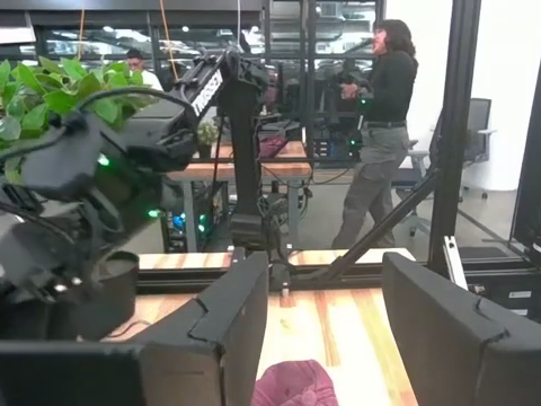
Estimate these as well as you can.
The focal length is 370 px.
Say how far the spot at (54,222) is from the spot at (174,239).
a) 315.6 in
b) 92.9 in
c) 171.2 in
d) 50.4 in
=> b
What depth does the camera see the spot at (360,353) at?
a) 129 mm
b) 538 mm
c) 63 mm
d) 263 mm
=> b
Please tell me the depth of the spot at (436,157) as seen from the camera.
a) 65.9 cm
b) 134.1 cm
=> a
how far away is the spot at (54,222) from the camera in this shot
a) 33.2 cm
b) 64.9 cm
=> a
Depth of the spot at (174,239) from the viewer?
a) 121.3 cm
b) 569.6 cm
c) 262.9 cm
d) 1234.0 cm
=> c
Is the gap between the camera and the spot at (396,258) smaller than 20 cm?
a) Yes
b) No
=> a
